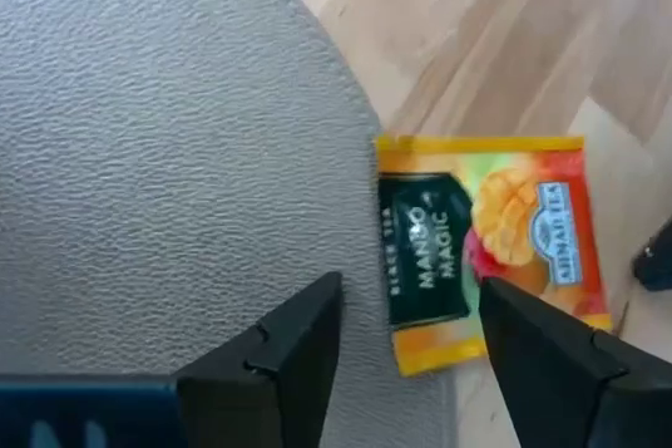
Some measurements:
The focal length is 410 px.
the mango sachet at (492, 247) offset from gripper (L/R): right by 0.9 in
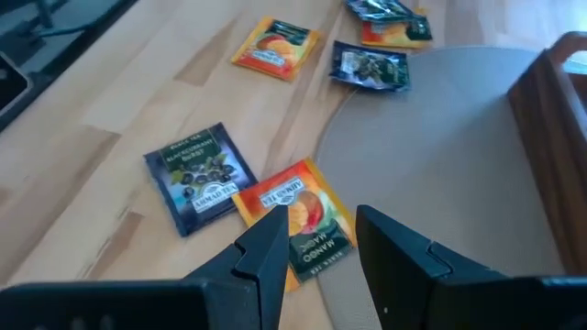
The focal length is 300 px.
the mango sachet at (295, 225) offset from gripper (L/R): left by 0.5 in
